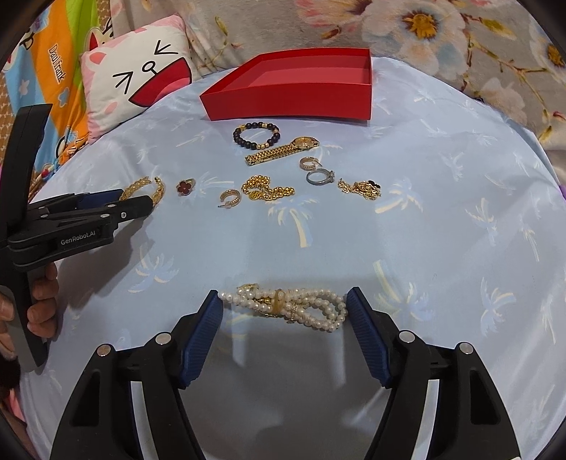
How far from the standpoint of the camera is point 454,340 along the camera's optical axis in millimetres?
92

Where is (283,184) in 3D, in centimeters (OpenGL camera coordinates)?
(0.1, 3.9, -18.9)

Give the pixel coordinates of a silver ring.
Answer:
[320,176]

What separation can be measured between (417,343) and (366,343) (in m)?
0.023

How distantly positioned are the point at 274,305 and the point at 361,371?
2.34 inches

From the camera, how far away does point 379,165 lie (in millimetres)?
196

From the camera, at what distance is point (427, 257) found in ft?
0.429

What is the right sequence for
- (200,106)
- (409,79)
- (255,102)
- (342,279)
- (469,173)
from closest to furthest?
(342,279)
(469,173)
(255,102)
(409,79)
(200,106)

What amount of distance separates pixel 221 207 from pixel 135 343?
0.125m

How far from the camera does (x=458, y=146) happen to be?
20.4 cm

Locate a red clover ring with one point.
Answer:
(185, 187)

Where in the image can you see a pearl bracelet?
[287,305]

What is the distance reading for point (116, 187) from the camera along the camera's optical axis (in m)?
0.228

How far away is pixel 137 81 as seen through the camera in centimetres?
39.0

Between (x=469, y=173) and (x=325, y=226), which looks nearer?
(x=325, y=226)

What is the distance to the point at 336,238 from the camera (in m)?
0.149

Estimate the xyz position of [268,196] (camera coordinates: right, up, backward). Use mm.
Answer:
(-11, 27, -178)

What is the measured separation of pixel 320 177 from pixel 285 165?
0.121ft

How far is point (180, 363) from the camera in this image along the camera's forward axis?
0.060 m

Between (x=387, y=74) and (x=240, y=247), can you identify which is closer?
(x=240, y=247)
